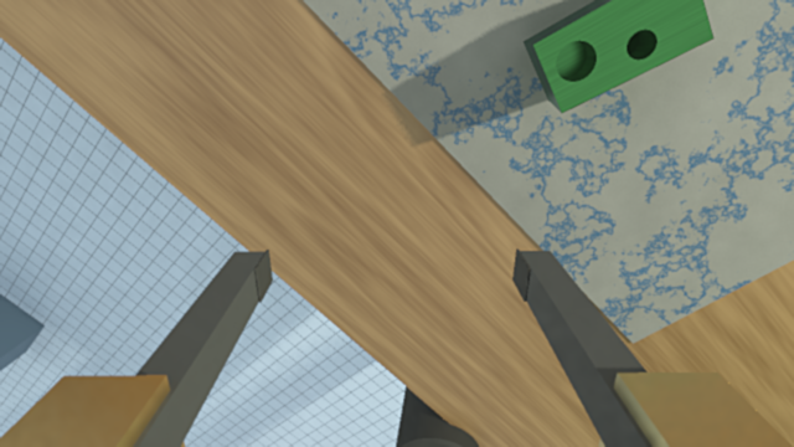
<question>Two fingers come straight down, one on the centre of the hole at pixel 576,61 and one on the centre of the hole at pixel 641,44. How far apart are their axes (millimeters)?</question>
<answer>31</answer>
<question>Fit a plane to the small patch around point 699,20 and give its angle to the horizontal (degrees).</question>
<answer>0</answer>
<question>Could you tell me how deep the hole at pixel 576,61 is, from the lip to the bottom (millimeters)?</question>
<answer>21</answer>
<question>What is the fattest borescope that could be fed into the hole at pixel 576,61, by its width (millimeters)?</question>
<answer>20</answer>
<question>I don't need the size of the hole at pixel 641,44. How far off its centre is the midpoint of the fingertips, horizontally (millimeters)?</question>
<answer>129</answer>
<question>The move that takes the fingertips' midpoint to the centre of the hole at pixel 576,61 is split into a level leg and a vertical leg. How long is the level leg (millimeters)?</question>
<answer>100</answer>
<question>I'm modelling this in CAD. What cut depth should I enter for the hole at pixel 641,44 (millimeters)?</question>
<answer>25</answer>
